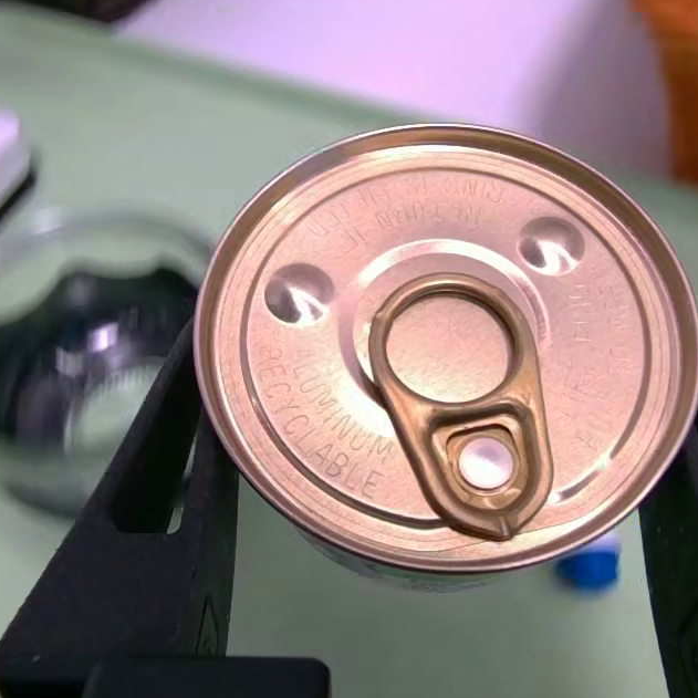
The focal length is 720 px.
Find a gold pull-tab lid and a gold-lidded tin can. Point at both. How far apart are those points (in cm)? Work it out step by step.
Gold pull-tab lid: at (473, 443), depth ≈ 8.9 cm
Gold-lidded tin can: at (449, 330), depth ≈ 9.6 cm
Offset in the image plane ≈ 1.4 cm
Depth offset = 9.6 − 8.9 = 0.7 cm
Straight-line distance = √(offset in the image plane² + depth offset²) = √(1.4² + 0.7²) = 1.6 cm
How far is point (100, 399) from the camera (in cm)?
20.5
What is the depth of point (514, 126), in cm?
29.7
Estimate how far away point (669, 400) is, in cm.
9.2
